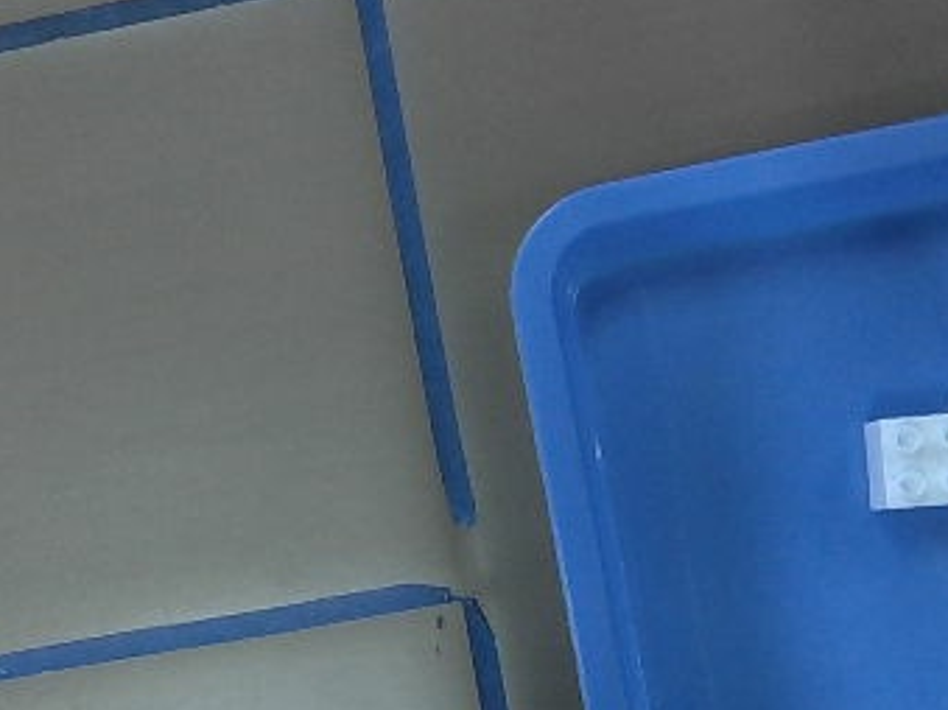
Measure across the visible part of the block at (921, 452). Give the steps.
Real size: about 3.1 cm
Edges: (918, 418), (926, 505)
Apparent size = sqrt((926 - 918)^2 + (505 - 418)^2) = 87 px
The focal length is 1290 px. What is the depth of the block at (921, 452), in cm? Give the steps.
Distance from the camera = focal length * real size / apparent size = 1290 * 3.1 / 87 = 46.0 cm
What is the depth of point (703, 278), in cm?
48.4
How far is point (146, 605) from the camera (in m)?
0.504
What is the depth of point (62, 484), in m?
0.506
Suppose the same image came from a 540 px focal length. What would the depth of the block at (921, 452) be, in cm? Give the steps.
Distance from the camera = focal length * real size / apparent size = 540 * 3.1 / 87 = 19.2 cm
